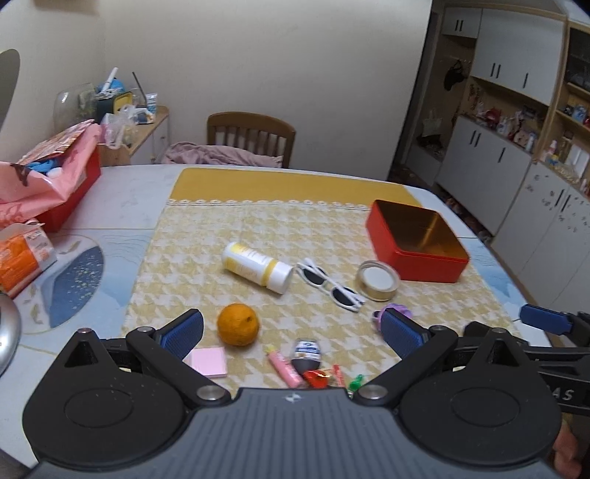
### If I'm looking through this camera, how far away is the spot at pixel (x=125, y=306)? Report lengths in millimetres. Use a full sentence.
The estimated depth of the spot at pixel (x=125, y=306) from the camera is 351 mm.

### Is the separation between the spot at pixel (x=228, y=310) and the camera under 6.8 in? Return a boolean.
False

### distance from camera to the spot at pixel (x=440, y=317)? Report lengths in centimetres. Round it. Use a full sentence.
The z-distance from the camera to the spot at pixel (x=440, y=317) is 42 cm.

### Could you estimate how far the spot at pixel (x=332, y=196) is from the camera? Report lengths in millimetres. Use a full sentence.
The range from the camera to the spot at pixel (x=332, y=196) is 696 mm.

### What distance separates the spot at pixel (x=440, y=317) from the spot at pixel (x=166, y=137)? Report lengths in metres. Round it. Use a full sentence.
The straight-line distance between the spot at pixel (x=440, y=317) and the spot at pixel (x=166, y=137) is 1.33 m.

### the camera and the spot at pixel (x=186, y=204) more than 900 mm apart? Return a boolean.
False

